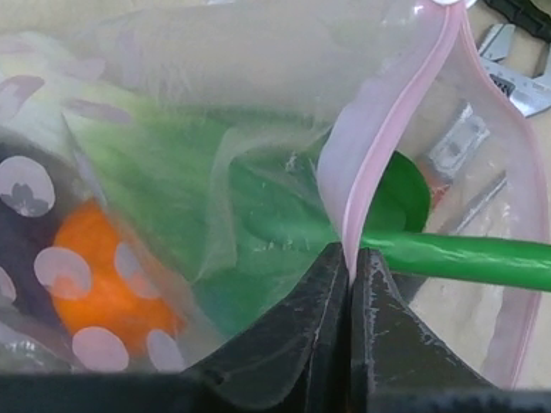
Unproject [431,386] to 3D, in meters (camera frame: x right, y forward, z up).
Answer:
(0.019, 0.073, -0.021)

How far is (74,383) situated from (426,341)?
61 mm

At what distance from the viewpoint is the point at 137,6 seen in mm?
380

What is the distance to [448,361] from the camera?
0.077 m

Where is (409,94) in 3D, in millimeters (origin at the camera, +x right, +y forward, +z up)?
(31, 139, 26)

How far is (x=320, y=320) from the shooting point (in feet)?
0.319

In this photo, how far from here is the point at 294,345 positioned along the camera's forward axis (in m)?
0.087

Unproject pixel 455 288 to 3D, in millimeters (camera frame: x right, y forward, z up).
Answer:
(122, 408, -56)

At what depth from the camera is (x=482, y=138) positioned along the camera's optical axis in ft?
1.298

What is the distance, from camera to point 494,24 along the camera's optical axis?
39.5 centimetres

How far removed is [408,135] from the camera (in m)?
0.400

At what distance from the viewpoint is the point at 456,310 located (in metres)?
0.409

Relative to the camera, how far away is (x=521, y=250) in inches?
7.20
